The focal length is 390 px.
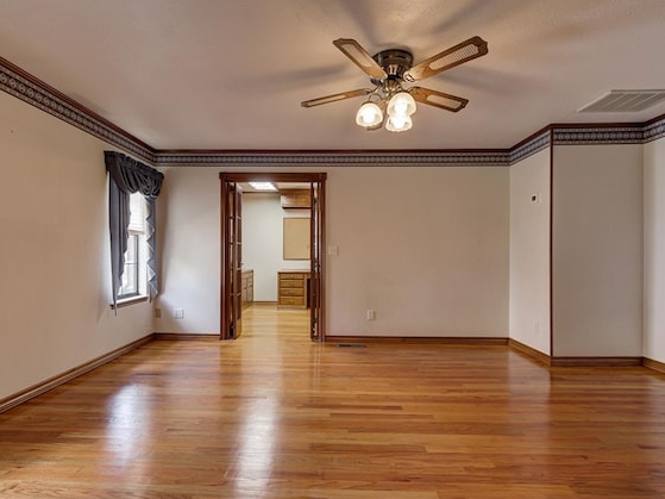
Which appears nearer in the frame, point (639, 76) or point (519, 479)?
point (519, 479)

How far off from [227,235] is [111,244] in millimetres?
1430

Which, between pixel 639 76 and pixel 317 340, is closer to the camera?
pixel 639 76

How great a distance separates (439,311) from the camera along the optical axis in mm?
5034

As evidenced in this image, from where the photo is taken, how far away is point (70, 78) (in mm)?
2890

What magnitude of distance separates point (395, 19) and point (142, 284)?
421 cm

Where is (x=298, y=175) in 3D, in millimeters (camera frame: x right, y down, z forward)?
(-448, -950, 5006)

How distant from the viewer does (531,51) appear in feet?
8.32

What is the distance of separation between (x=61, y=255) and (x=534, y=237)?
472 cm

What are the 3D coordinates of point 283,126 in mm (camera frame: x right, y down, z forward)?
(-509, -1271, 4027)

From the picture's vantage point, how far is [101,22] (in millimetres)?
2173

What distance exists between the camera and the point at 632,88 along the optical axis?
3155 mm

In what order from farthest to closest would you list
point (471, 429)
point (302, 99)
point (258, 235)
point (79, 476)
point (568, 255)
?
point (258, 235) > point (568, 255) > point (302, 99) > point (471, 429) > point (79, 476)

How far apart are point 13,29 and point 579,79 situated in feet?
12.5

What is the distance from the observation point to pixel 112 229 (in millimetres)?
3941

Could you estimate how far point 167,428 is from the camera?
8.33ft

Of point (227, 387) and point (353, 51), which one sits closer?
point (353, 51)

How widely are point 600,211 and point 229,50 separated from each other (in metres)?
3.88

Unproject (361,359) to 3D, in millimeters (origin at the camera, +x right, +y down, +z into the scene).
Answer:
(310, 1201, 4279)

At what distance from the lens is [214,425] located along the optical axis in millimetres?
2572

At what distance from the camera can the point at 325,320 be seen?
501 cm

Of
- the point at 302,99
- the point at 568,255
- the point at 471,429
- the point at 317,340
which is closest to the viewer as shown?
the point at 471,429

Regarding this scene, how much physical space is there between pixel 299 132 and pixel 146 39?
204 centimetres
